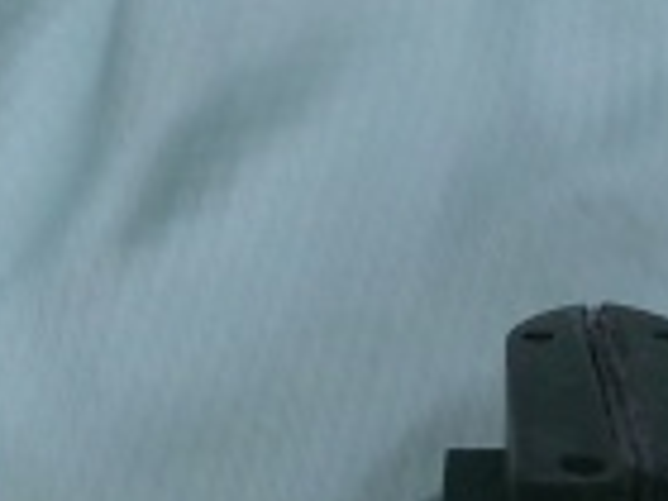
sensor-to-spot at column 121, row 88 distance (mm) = 154
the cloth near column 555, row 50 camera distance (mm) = 143
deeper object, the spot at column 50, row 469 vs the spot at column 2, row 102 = spot at column 2, row 102
